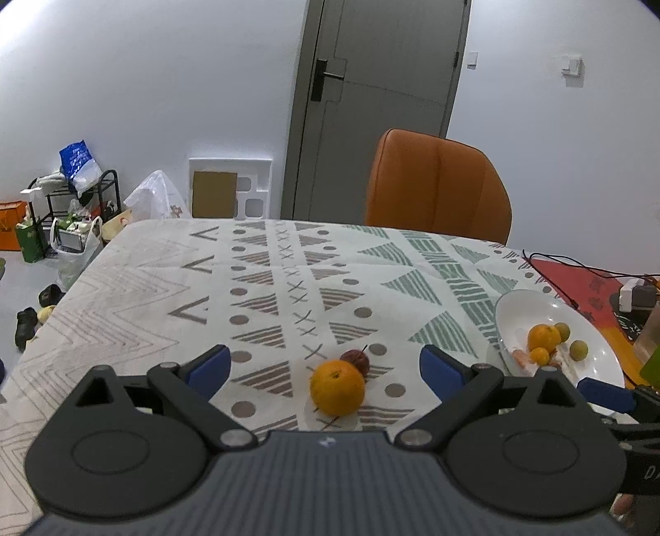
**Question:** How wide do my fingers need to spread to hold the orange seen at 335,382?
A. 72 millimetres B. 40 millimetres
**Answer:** B

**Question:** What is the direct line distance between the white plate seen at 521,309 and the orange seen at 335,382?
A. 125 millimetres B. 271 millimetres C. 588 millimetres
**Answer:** B

